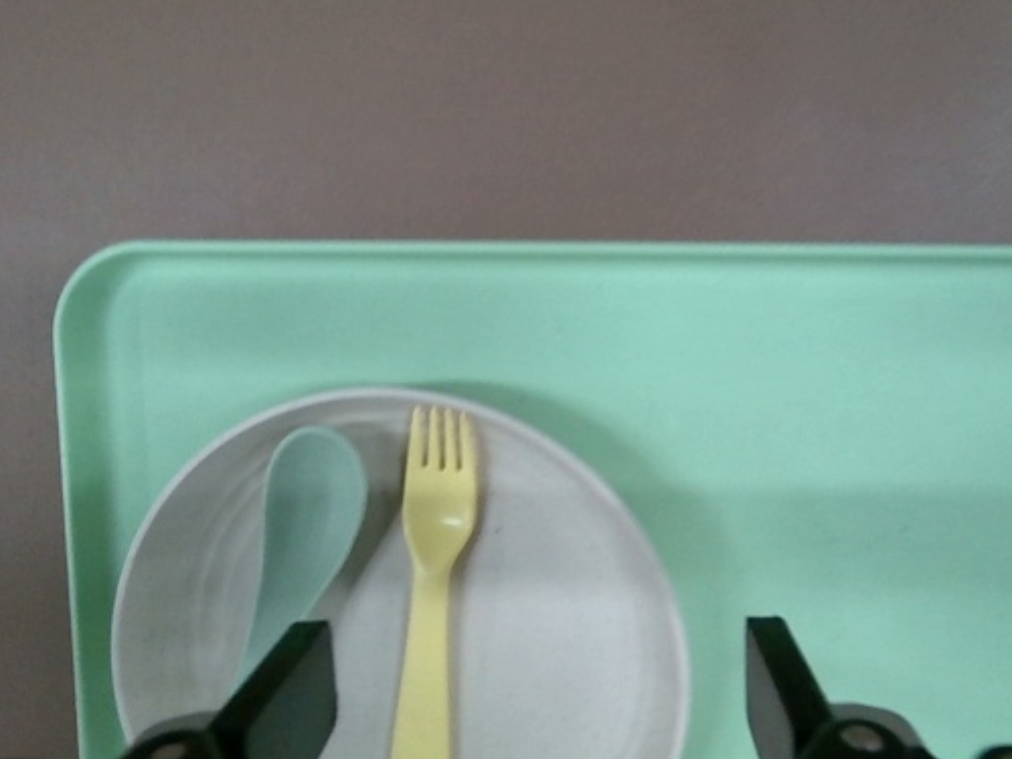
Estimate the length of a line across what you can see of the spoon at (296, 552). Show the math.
Real span ≈ 3.0 cm
Opposite edges: (263, 548), (345, 559)
Span in the image = √((345 - 263)² + (559 - 548)²) = 83 px
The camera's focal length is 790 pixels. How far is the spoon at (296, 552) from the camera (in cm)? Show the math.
Distance from the camera = focal length · real span / span in the image = 790 · 3.0 / 83 = 28.6 cm
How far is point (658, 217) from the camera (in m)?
0.27
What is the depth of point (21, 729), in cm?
31.2
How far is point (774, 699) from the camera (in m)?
0.13
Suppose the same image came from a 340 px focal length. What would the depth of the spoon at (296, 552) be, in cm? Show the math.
Distance from the camera = focal length · real span / span in the image = 340 · 3.0 / 83 = 12.3 cm
